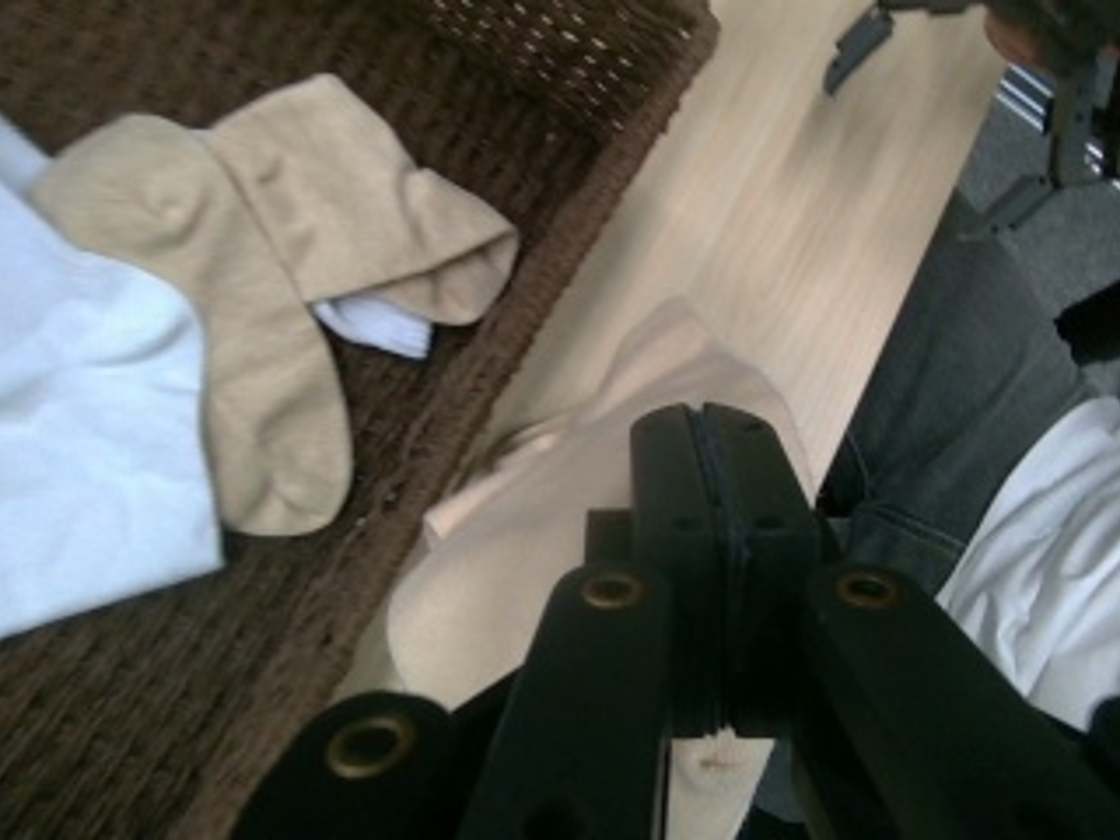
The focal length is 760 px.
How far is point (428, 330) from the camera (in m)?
0.315
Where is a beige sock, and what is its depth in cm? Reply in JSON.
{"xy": [134, 190], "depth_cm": 27.0}
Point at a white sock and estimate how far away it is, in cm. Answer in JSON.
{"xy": [43, 341], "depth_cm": 26.8}
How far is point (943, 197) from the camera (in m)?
0.419
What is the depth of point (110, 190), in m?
0.268
